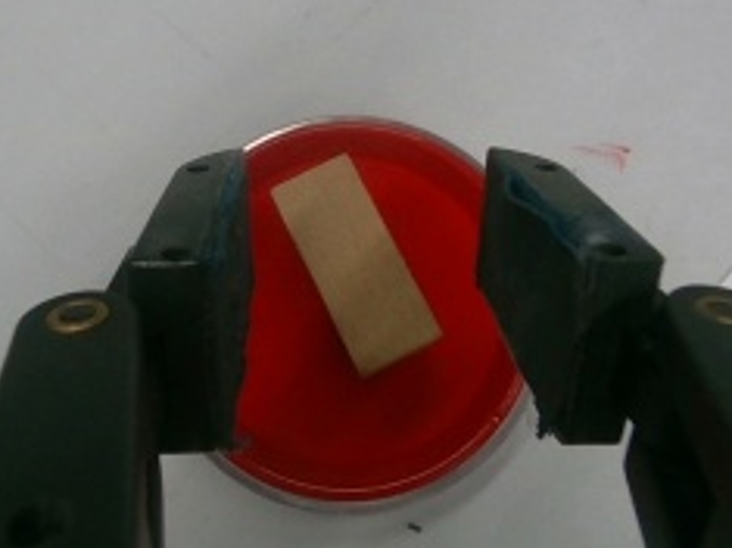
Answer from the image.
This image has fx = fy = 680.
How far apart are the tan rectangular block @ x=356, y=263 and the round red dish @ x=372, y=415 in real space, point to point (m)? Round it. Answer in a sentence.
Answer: The distance is about 0.03m.
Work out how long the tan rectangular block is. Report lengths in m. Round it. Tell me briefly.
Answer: close to 0.04m
